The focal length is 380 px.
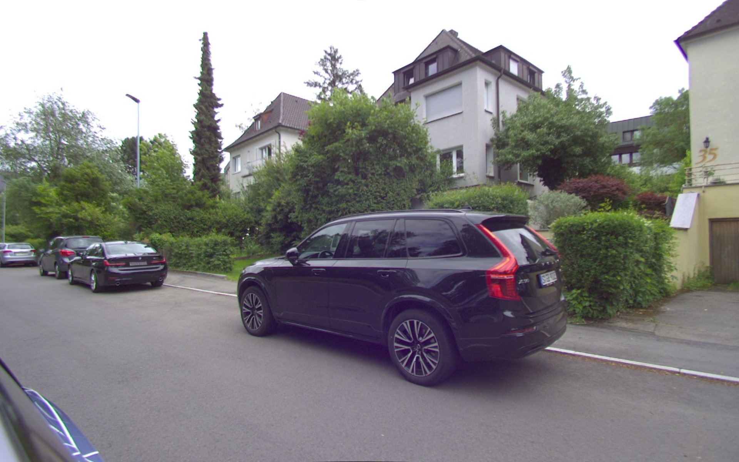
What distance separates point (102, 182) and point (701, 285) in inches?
1194

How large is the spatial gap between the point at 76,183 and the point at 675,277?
29100 millimetres

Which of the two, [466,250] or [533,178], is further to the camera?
[533,178]

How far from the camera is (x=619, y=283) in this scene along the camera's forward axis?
572 cm

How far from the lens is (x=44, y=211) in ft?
86.1

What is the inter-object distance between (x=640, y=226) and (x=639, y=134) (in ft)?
139

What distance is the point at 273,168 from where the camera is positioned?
19.4 m

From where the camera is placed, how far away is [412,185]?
1370 centimetres

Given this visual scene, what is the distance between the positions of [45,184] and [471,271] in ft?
112

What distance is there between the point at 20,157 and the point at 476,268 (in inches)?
1447

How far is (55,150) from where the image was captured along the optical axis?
2964cm

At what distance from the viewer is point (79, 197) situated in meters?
23.4

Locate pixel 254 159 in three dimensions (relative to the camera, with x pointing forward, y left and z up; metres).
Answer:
(30.53, 8.64, 5.44)

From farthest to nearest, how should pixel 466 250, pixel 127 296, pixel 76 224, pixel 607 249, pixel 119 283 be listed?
pixel 76 224 > pixel 119 283 > pixel 127 296 > pixel 607 249 > pixel 466 250

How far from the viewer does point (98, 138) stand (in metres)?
31.1

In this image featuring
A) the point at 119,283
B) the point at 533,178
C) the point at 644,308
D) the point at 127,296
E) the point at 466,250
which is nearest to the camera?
the point at 466,250

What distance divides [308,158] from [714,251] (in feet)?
44.8

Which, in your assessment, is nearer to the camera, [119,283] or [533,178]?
[119,283]

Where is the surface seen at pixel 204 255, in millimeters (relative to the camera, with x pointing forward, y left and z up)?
(14085, 5858, -906)

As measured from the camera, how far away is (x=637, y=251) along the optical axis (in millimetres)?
5728

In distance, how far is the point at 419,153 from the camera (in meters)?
13.9

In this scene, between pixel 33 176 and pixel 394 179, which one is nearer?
pixel 394 179

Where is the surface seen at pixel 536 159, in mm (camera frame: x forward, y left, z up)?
(15364, -6911, 2720)
